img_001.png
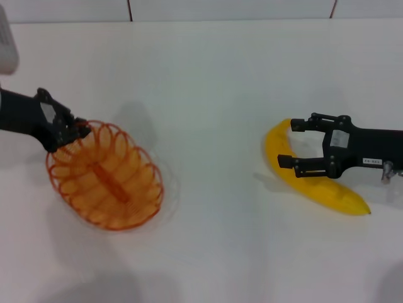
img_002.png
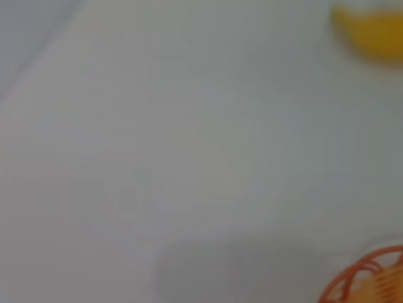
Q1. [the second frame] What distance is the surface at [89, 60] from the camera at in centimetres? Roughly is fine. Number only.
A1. 45

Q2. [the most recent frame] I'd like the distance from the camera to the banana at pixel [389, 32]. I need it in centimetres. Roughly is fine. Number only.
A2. 37

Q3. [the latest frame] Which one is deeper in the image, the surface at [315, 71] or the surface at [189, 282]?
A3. surface at [315, 71]

